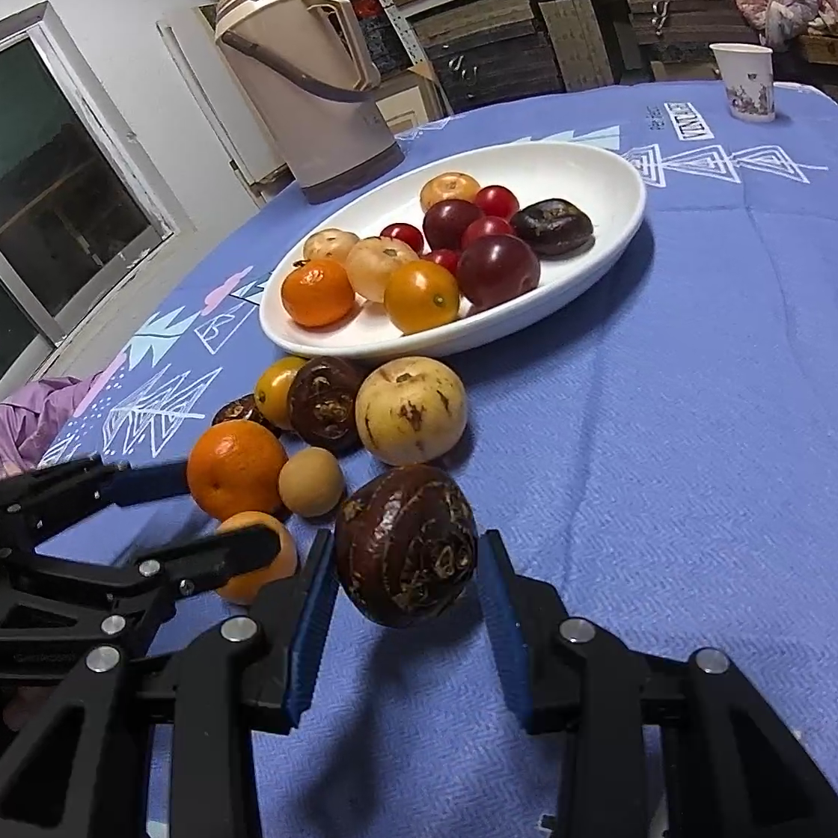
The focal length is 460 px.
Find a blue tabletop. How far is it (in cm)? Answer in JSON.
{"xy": [750, 424], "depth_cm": 13.0}
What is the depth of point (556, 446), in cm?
16.4
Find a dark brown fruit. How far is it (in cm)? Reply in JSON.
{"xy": [408, 544], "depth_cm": 10.7}
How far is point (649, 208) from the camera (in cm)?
24.4
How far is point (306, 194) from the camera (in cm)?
59.0
